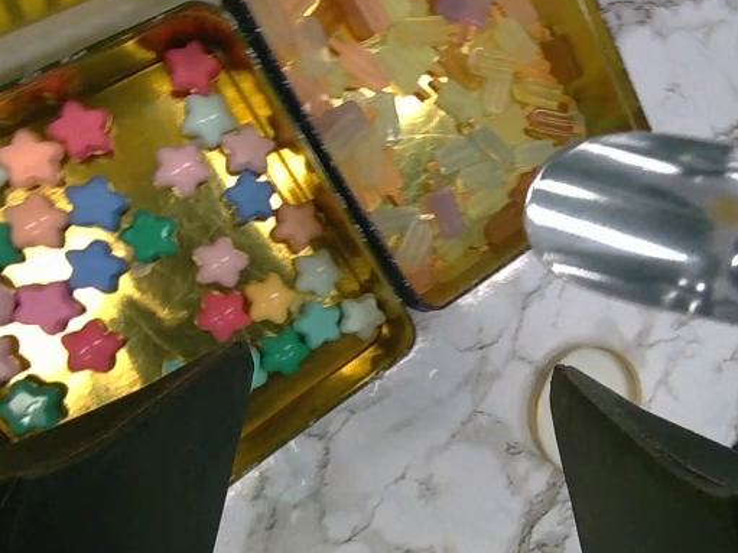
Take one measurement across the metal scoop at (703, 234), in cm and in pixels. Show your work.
Physical size ≈ 5.3 cm
Endpoints: (688, 312), (722, 143)
Apparent size = √((722 - 688)² + (312 - 143)²) = 172 px
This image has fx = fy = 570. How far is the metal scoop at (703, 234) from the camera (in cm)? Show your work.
Distance = focal length · physical size / apparent size = 570 · 5.3 / 172 = 17.6 cm
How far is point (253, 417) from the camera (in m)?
0.277
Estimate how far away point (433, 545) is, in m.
0.332
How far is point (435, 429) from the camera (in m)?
0.328
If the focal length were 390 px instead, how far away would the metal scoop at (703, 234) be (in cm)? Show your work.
Distance = focal length · physical size / apparent size = 390 · 5.3 / 172 = 12.0 cm
